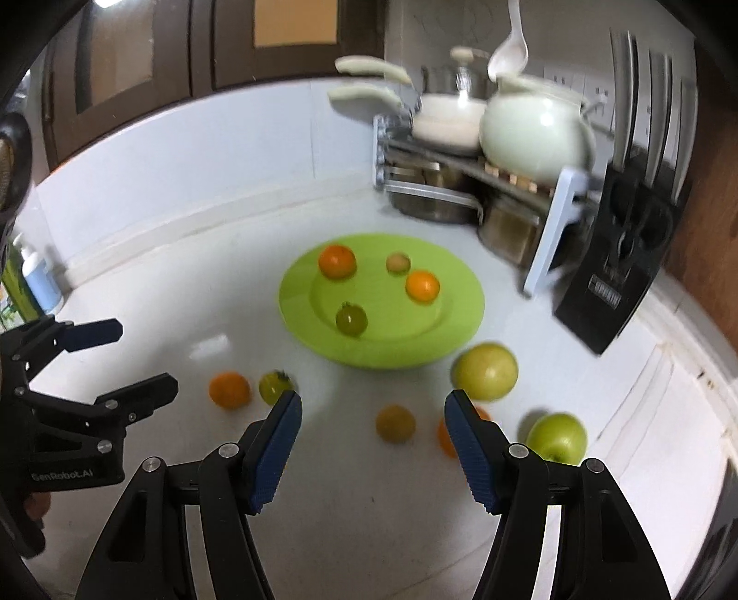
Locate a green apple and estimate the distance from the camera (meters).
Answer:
(557, 438), 0.151 meters

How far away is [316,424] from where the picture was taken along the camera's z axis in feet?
0.681

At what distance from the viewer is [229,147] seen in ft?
1.281

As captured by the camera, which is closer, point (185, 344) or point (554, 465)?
point (554, 465)

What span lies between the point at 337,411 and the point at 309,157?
0.471 m

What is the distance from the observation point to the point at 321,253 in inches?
12.44

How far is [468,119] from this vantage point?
329mm

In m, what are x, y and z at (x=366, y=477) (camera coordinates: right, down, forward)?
(-0.004, 0.113, 0.178)

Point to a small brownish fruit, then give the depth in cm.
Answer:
(395,424), 18.8 cm

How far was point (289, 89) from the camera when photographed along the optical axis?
36.5 centimetres

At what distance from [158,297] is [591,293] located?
545 mm

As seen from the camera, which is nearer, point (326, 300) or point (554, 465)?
point (554, 465)

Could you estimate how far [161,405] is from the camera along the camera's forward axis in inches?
4.77

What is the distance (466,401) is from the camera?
10.2 centimetres

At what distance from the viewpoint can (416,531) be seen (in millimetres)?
149

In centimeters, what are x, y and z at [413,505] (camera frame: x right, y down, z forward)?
(2.8, 12.9, 16.3)

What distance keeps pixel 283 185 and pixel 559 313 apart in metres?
0.502

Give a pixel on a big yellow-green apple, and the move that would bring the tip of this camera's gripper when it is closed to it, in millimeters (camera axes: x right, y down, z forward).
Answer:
(485, 371), offset (82, 4, 69)

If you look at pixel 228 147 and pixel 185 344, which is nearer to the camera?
pixel 185 344

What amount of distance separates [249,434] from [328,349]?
157 mm
